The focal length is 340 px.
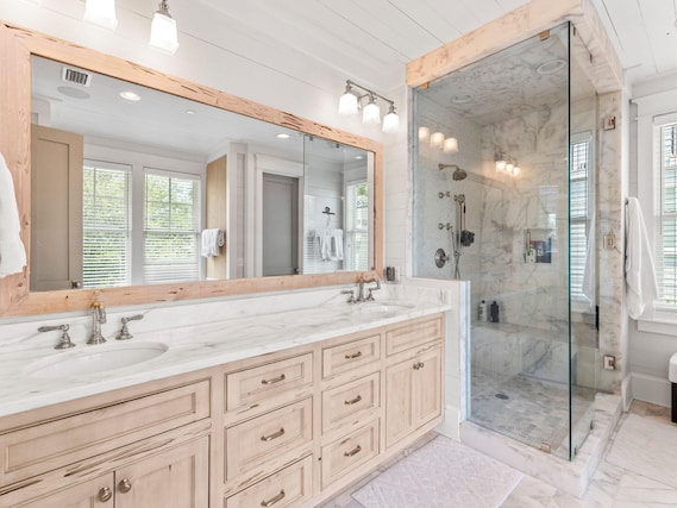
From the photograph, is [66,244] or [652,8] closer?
[66,244]

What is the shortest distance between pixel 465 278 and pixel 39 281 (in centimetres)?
259

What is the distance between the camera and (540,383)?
8.78ft

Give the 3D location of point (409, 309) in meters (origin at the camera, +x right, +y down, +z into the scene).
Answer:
(0.44, 0.35, 2.16)

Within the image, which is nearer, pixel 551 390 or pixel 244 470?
pixel 244 470

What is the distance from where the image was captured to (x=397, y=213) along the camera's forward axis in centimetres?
272

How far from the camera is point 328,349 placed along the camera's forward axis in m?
1.67

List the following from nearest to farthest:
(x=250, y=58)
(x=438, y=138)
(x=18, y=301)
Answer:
(x=18, y=301) → (x=250, y=58) → (x=438, y=138)

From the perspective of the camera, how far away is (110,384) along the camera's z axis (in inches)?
38.7

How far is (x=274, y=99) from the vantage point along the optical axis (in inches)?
82.8

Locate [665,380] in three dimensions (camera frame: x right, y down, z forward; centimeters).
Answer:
(269, 104, 298)

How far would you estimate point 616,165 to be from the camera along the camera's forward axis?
2.89 meters

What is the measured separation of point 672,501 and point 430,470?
3.99 feet

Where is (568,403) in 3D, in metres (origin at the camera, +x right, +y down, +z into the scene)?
(1.44, 0.94, 2.24)

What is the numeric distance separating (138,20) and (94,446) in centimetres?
179

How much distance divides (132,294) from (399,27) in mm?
2156

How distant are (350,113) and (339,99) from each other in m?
0.17

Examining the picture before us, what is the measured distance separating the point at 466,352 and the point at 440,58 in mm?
2075

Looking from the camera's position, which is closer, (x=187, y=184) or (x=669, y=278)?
(x=187, y=184)

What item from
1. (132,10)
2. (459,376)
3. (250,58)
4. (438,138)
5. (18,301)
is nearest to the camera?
(18,301)

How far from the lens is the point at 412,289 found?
264cm

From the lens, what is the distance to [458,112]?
9.59ft

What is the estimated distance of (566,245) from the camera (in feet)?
7.88
